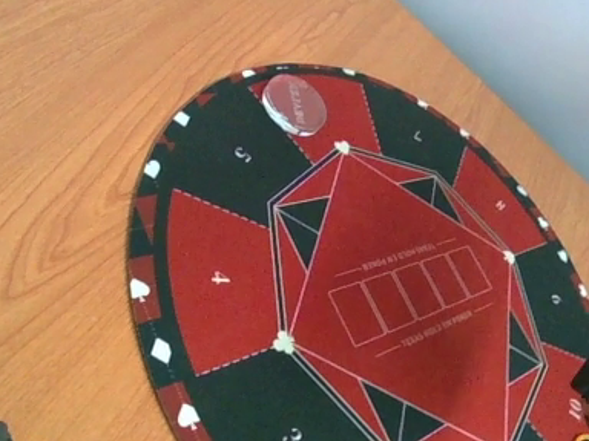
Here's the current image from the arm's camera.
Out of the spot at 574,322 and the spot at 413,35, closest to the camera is the spot at 574,322.
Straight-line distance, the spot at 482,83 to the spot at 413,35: 111 millimetres.
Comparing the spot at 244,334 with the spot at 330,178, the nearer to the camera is the spot at 244,334.
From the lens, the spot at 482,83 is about 758 millimetres away.
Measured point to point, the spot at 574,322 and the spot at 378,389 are 279 millimetres apart.
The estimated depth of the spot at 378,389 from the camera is 430 millimetres.
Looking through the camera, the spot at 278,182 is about 482 millimetres away.
